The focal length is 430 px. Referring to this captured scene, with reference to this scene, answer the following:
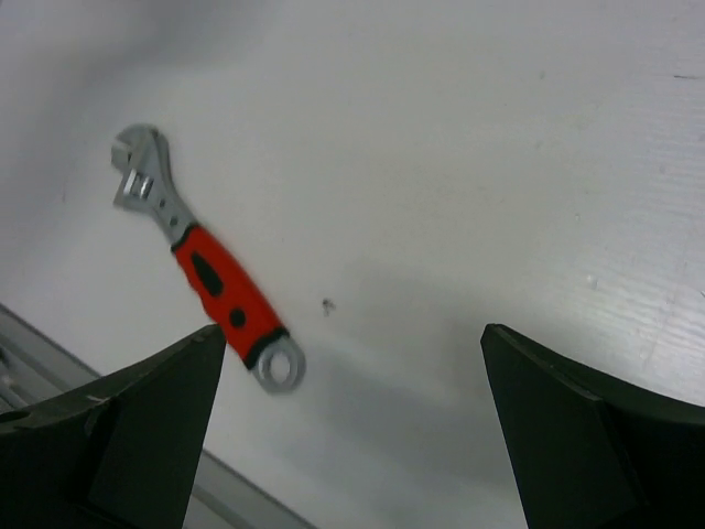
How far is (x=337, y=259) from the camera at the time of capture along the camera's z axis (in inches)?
10.02

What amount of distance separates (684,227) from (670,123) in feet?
0.159

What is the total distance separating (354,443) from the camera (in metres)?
0.231

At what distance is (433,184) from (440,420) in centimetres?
12.3

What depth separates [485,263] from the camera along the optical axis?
0.218 meters

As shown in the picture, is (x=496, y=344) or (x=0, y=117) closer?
(x=496, y=344)

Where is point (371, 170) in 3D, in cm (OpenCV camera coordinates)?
(0.8, -5.7, 25.5)

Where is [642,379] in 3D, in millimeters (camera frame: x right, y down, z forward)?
(120, 47, 181)

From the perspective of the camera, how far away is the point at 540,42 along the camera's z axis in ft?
0.740

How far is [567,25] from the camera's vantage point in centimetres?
22.1

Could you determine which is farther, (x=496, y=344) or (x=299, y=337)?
(x=299, y=337)

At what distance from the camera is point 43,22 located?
0.457 m

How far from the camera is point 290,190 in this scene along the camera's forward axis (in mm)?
278

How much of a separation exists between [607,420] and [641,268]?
0.140 metres

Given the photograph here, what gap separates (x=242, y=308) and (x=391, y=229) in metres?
0.102

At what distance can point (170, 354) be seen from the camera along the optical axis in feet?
0.381
